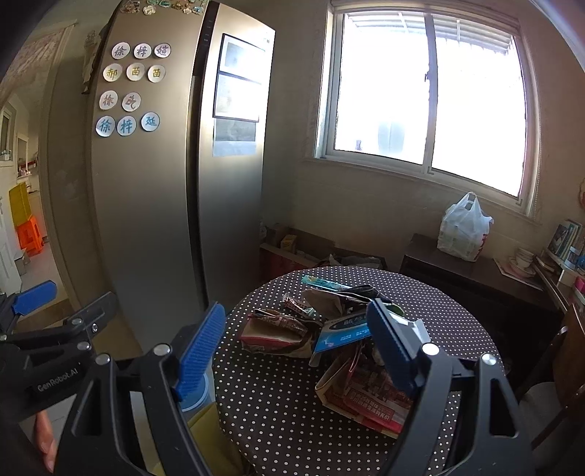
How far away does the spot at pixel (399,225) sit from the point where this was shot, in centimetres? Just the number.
125.9
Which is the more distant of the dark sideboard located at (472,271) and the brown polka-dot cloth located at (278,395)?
dark sideboard
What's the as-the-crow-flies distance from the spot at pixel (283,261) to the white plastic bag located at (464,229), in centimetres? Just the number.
114.8
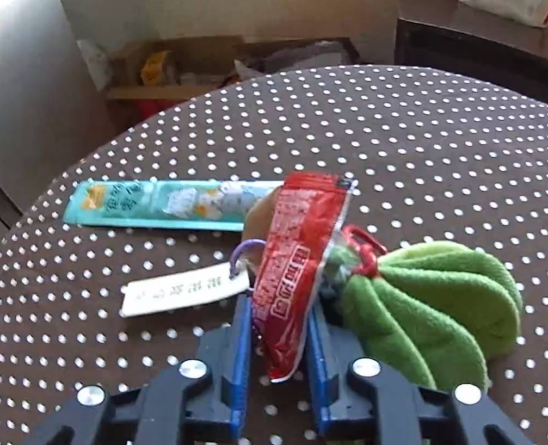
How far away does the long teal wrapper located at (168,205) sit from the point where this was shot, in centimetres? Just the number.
16.7
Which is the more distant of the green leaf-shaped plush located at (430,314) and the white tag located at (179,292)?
white tag
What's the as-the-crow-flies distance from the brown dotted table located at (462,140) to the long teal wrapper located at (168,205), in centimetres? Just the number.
18.1
